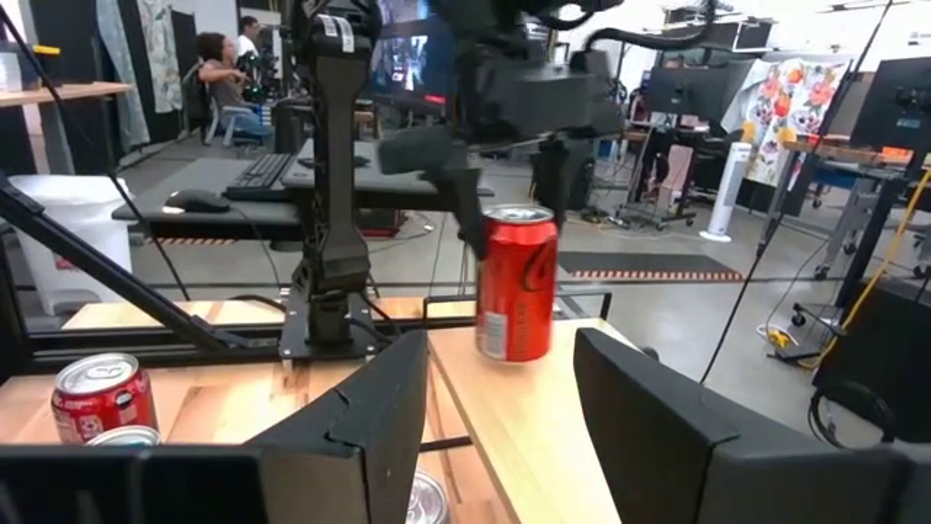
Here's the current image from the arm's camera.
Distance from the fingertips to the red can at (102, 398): 0.394 m.
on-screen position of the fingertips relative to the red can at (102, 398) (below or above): Above.
